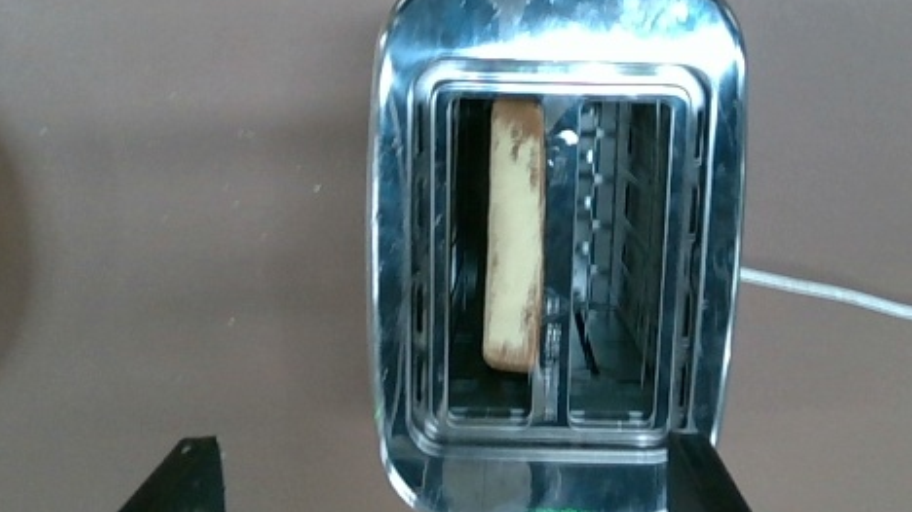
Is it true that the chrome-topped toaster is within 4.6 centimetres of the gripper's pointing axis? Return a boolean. true
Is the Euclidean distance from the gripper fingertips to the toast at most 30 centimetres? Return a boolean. true
